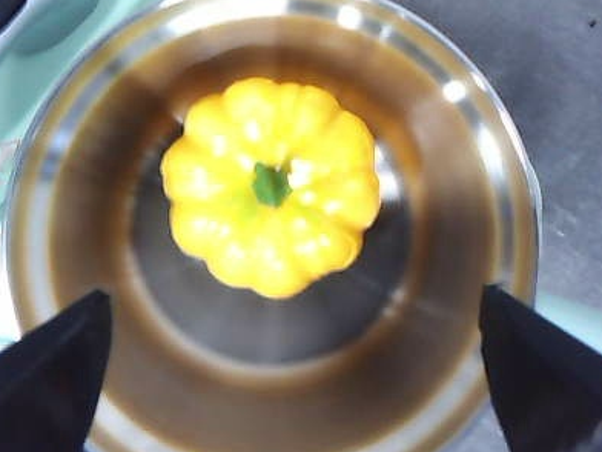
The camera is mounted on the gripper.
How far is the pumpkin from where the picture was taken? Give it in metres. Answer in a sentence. The distance between the camera and the pumpkin comes out to 0.233 metres.
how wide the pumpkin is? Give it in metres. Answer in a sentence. Measured across, the pumpkin comes to 0.072 metres.
